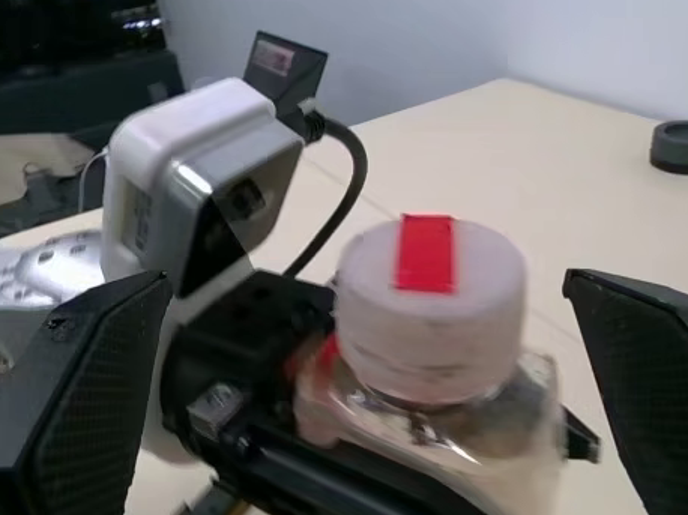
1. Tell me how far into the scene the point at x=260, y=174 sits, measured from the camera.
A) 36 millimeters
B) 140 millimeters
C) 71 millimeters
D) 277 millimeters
B) 140 millimeters
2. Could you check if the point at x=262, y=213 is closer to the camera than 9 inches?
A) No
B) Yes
B) Yes
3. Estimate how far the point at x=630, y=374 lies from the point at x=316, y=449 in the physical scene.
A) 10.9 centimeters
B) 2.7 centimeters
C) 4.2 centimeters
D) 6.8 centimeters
D) 6.8 centimeters
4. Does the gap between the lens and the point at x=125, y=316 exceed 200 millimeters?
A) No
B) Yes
A) No
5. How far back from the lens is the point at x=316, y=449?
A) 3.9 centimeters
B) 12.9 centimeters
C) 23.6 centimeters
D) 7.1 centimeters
B) 12.9 centimeters
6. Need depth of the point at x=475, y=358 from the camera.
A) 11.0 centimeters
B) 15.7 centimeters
A) 11.0 centimeters
